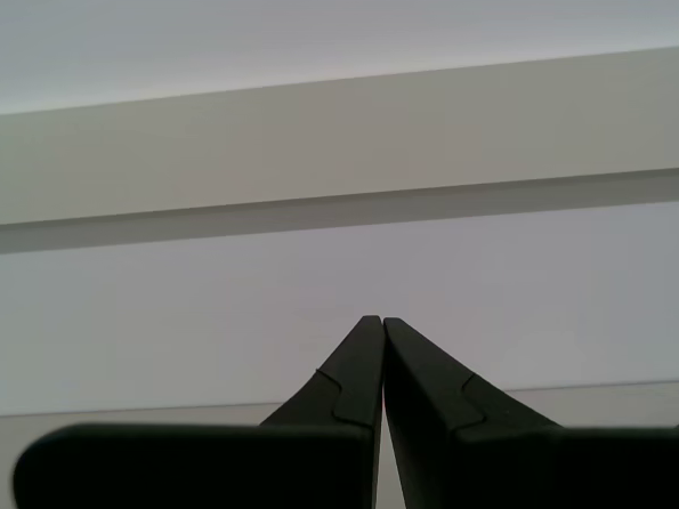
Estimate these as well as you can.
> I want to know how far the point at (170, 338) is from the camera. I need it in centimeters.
53.3 cm
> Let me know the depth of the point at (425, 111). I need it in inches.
16.2 in
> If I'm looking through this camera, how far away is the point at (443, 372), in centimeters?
7.4 cm
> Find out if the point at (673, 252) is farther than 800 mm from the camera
no
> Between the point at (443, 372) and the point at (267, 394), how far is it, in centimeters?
51.0 cm
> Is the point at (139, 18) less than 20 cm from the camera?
no
